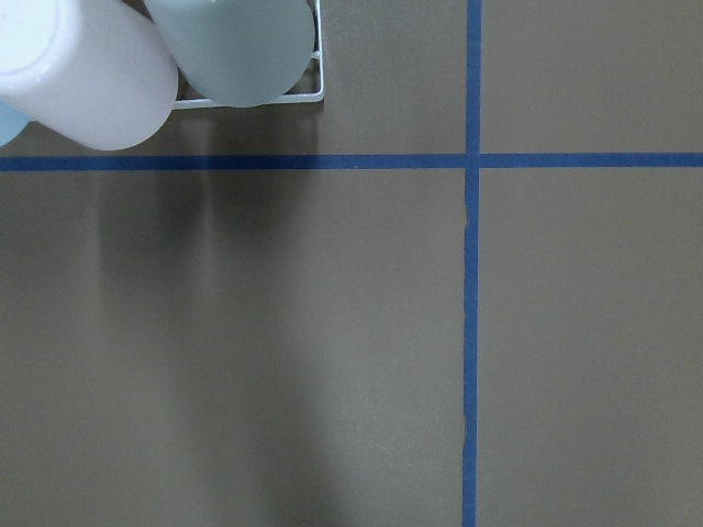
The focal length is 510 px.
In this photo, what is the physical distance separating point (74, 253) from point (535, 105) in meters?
0.337

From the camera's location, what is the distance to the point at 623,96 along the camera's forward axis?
1.159 feet

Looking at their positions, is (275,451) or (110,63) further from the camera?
(275,451)

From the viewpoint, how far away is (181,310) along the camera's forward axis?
35.7cm

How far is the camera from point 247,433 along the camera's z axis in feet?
1.191

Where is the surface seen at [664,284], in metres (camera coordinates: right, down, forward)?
(0.222, 0.016, 0.361)

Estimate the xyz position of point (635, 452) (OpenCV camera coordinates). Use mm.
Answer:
(206, 139, 368)

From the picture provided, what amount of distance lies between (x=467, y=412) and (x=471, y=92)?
22.6 cm

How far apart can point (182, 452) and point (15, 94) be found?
262mm

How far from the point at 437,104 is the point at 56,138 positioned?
264mm

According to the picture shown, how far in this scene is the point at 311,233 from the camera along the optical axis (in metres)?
0.355

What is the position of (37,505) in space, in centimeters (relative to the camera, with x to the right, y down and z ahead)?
(-22.7, 17.6, 36.4)

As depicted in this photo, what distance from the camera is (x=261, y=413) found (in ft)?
1.189

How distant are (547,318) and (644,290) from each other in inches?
2.83

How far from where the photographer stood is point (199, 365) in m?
0.360

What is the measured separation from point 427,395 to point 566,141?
204mm

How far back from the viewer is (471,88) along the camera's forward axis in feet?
1.153

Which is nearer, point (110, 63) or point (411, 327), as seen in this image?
point (110, 63)

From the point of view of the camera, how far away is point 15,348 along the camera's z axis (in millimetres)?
357

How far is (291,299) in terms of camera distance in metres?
0.358
